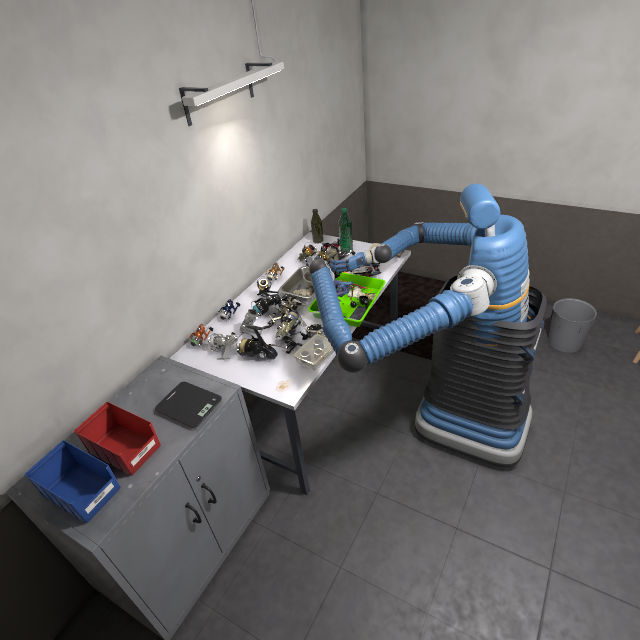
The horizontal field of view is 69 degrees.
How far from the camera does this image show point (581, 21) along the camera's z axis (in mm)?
2408

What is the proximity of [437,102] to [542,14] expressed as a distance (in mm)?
704

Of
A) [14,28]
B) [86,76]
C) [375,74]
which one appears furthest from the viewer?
[375,74]

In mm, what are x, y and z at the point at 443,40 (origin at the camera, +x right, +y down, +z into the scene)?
(729, -1650, 2765)

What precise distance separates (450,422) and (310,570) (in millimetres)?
971

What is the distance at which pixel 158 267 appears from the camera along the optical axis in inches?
77.77

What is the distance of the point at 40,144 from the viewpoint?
1.441 metres

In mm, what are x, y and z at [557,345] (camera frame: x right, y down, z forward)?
(1512, 162, 2981)

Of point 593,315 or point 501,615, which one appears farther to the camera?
point 593,315

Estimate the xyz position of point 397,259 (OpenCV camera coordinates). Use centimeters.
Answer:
(43.5, -33.9, 262.8)

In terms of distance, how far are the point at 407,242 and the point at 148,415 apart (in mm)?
1451

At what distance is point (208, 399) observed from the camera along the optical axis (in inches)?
72.06

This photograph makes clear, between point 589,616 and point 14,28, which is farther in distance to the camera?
point 589,616

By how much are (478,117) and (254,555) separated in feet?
9.128

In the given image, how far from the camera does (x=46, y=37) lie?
4.536 feet

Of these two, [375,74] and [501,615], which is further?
[375,74]

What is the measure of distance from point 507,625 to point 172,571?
4.362 feet

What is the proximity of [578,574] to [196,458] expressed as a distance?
1.657 metres

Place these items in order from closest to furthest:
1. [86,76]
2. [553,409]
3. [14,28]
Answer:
[14,28], [86,76], [553,409]

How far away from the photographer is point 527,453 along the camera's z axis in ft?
8.002

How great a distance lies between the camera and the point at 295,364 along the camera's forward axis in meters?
2.038

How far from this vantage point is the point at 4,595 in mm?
1705

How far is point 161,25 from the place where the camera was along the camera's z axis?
170.7 cm
